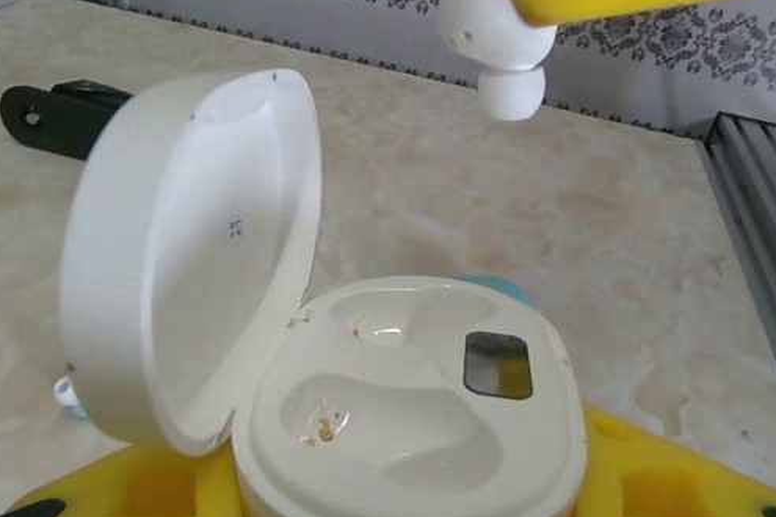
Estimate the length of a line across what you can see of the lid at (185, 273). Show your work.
Physical size ≈ 3.6 cm
Endpoints: (161, 443), (213, 76)
Size in pixels = √((213 − 161)² + (443 − 76)²) = 371 px
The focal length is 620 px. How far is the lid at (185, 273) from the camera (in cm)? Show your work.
Depth = focal length × physical size ÷ size in pixels = 620 × 3.6 ÷ 371 = 6.0 cm
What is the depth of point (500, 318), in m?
0.089
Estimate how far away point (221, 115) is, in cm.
6.7
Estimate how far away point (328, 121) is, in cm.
51.9
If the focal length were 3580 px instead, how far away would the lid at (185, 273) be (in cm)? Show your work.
Depth = focal length × physical size ÷ size in pixels = 3580 × 3.6 ÷ 371 = 34.7 cm
